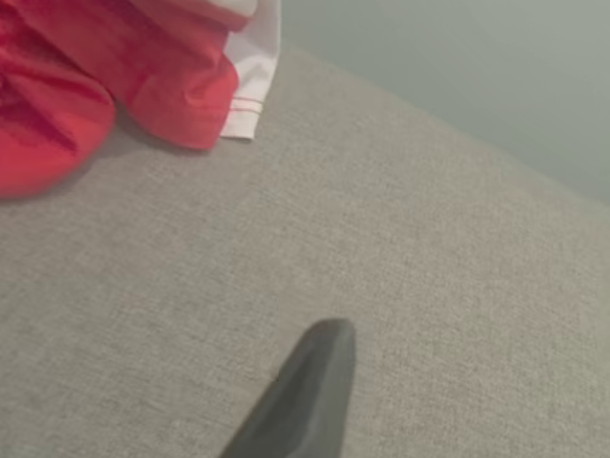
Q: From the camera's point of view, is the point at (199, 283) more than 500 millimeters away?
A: no
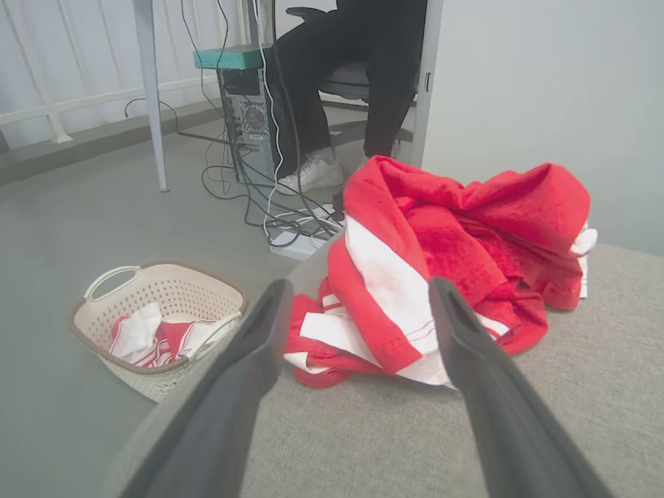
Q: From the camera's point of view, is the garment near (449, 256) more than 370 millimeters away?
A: no
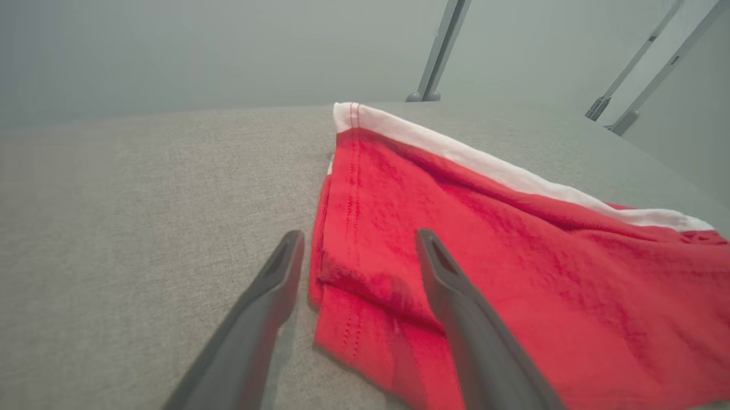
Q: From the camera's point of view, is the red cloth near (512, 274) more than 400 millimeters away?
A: no
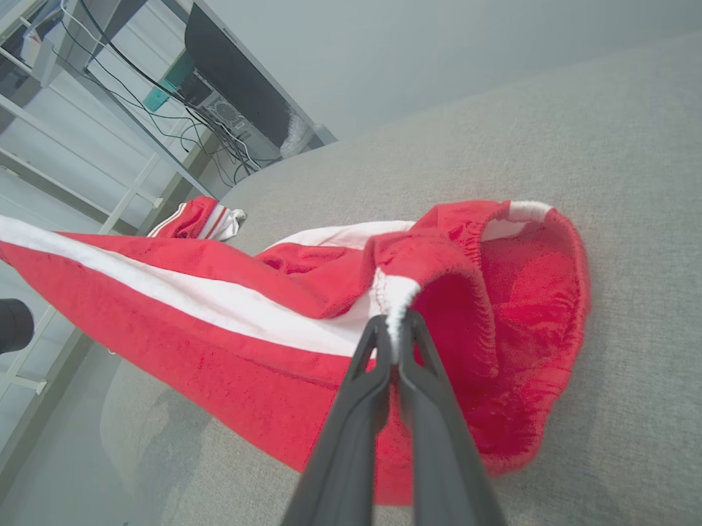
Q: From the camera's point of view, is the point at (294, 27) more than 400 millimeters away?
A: yes
